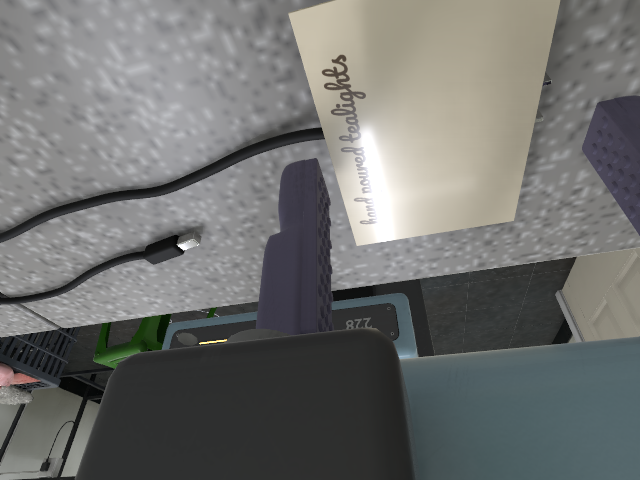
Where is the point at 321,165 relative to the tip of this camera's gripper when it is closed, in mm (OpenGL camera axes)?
(-1, 10, -33)

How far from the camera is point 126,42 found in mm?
113

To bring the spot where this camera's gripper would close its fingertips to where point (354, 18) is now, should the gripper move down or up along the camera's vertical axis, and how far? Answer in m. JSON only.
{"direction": "up", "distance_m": 0.032}

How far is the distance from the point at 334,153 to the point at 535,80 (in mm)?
57

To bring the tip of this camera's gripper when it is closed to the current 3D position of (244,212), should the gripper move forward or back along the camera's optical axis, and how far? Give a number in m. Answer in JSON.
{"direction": "forward", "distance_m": 0.053}

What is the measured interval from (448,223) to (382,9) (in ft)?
0.27

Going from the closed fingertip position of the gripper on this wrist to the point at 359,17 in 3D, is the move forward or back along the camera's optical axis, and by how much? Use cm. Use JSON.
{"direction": "back", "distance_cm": 2.8}

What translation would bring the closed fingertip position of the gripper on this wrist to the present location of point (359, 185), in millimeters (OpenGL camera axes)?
(12, -1, -13)

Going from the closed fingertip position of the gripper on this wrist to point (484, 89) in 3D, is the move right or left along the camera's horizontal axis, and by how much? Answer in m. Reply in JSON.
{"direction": "right", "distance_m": 0.042}

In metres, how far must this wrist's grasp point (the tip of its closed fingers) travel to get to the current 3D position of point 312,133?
0.02

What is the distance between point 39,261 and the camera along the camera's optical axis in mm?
198

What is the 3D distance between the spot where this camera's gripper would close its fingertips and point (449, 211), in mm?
52

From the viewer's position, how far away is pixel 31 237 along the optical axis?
0.599ft

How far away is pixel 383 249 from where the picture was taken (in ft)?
0.63

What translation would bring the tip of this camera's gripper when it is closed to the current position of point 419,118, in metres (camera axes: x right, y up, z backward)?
(0.027, 0.015, 0.007)

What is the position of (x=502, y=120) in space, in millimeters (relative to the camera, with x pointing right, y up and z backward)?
(52, 34, -111)

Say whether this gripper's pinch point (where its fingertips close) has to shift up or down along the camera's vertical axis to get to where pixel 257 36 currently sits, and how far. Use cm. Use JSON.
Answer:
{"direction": "up", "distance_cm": 4.0}

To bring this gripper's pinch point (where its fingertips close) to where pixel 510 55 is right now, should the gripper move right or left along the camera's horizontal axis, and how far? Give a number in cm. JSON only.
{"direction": "right", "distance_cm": 4.6}

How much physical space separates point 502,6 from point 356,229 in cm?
8.3

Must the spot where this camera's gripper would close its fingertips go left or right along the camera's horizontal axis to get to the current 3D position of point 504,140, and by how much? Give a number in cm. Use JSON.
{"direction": "right", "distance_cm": 5.4}
